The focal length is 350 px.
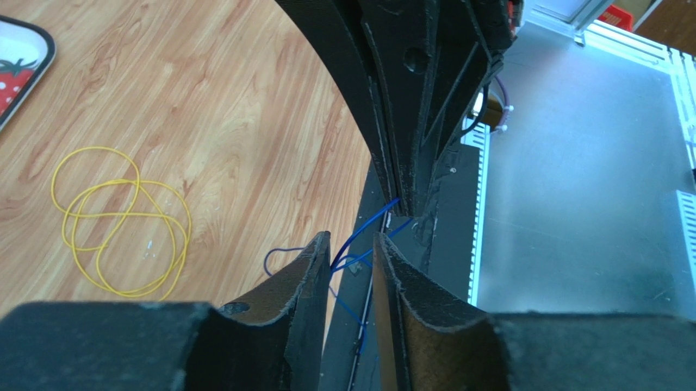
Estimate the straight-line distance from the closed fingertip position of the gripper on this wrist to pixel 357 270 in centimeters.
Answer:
28.5

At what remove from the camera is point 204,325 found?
3.6 cm

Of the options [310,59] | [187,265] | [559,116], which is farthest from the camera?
[559,116]

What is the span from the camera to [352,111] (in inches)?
5.40

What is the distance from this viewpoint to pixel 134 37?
1.555 feet

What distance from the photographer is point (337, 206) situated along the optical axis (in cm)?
44.3

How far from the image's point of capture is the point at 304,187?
1.452 feet

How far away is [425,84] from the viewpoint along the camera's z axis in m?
0.116

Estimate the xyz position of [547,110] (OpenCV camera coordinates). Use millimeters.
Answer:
(324, -148, 584)

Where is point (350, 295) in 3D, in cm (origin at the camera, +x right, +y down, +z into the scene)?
(-0.3, 11.2, 41.2)

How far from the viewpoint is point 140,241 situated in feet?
1.235

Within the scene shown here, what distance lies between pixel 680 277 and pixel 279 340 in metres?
0.672

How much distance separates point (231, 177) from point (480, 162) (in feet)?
1.127

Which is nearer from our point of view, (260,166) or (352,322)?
(352,322)

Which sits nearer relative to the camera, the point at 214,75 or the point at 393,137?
the point at 393,137

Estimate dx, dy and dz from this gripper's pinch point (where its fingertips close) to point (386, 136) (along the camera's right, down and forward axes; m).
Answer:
(0.014, -0.043, -0.011)

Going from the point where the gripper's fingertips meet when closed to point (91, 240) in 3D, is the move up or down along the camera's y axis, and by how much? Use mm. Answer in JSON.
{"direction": "down", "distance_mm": 24}

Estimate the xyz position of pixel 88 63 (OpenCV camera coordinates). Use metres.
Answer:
(-0.337, -0.173, 0.444)

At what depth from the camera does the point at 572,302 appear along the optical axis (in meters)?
0.455

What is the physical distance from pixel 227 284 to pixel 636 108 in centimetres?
74.8

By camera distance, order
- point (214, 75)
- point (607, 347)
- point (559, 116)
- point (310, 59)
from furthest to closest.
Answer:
point (559, 116)
point (310, 59)
point (214, 75)
point (607, 347)

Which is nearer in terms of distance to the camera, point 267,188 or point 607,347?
point 607,347

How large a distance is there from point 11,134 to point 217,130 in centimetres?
21.7

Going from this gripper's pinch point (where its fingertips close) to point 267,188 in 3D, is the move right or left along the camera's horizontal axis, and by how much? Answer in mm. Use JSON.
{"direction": "left", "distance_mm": 103}

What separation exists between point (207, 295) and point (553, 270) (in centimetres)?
43.1

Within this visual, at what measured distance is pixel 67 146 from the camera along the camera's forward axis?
0.399 meters

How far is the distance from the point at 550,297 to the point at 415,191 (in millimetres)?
397
